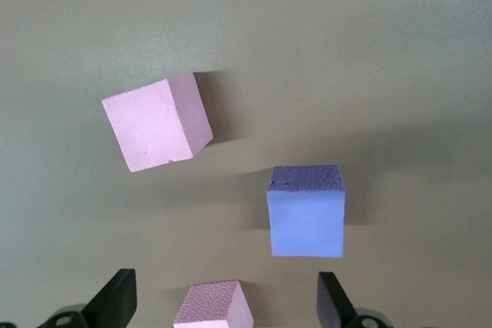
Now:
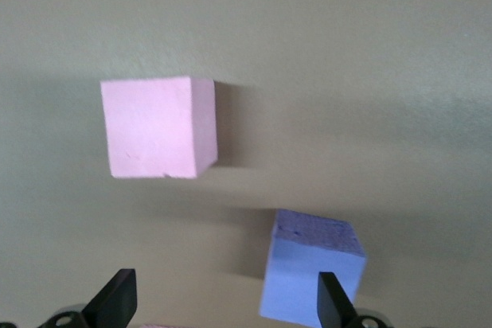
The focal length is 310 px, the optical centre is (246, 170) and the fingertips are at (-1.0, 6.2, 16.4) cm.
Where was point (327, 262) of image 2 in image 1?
[314, 201]
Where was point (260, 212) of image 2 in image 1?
[260, 172]
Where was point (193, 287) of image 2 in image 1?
[222, 246]
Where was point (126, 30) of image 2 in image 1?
[111, 49]
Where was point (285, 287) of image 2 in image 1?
[287, 229]
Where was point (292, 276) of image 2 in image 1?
[290, 219]
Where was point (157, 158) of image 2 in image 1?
[160, 150]
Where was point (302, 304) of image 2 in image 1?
[305, 240]
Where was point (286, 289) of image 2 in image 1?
[288, 230]
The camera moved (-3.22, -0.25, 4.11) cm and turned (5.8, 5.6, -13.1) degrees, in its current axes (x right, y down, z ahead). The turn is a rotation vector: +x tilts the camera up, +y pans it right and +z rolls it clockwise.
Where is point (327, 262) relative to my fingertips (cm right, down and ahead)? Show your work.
Match in image 1: (314, 201)
Lens distortion: small
Without the rotation = (314, 201) rotated by (-5.8, -5.6, 13.1) degrees = (272, 243)
Shift in x = 272 − 327 = -55 px
Pixels from centre = 272 − 246 = 26 px
Depth = (focal length × move right − pixels from centre × move ahead) / shift = (310 × (-3.22) − 26 × 4.11) / (-55) = (-998.2 − 106.86) / (-55) = -1105.06 / (-55) = 20.1 cm
Right of the camera = (x − centre x) × depth / focal length = (327 − 246) × 20.1 / 310 = 5.3 cm
Down from the camera = (y − centre y) × depth / focal length = (262 − 170) × 20.1 / 310 = 6.0 cm
Offset = (right, down, depth) − fingertips = (5.3, 6.0, 20.1) − (-1.0, 6.2, 16.4) = (6.3, -0.2, 3.7) cm
Is that point where the fingertips would close? no
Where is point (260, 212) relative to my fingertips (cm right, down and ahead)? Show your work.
Match in image 1: (260, 172)
Lens distortion: small
Without the rotation = (260, 172) rotated by (-5.8, -5.6, 13.1) degrees = (225, 203)
Shift in x = 225 − 260 = -35 px
Pixels from centre = 225 − 246 = -21 px
Depth = (focal length × move right − pixels from centre × move ahead) / shift = (310 × (-3.22) − (-21) × 4.11) / (-35) = (-998.2 − (-86.31)) / (-35) = -911.89 / (-35) = 26.1 cm
Right of the camera = (x − centre x) × depth / focal length = (260 − 246) × 26.1 / 310 = 1.2 cm
Down from the camera = (y − centre y) × depth / focal length = (212 − 170) × 26.1 / 310 = 3.5 cm
Offset = (right, down, depth) − fingertips = (1.2, 3.5, 26.1) − (-1.0, 6.2, 16.4) = (2.2, -2.7, 9.7) cm
Is that point where the fingertips would close? no
